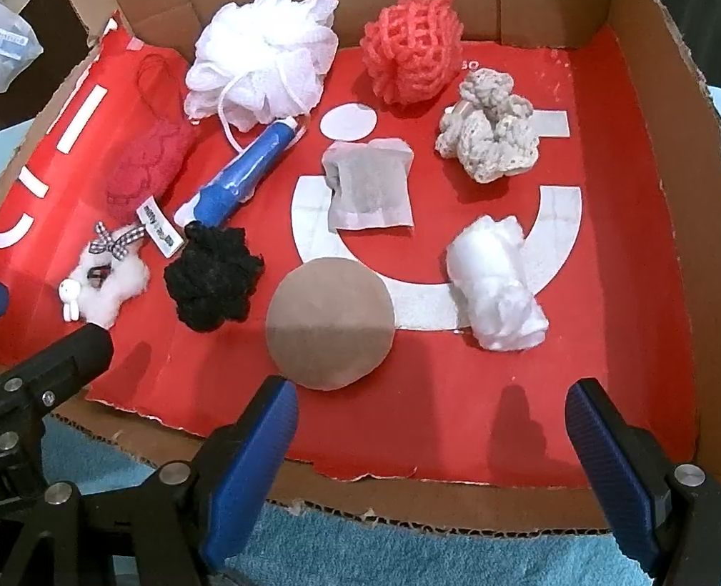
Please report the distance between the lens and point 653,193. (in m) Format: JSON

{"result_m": 0.147}

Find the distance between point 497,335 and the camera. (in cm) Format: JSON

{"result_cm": 14.4}

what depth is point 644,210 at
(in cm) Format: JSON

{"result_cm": 15.1}

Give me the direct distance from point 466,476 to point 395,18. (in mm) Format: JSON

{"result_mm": 199}

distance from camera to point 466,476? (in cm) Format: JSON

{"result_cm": 14.0}

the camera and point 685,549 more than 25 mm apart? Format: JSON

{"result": true}

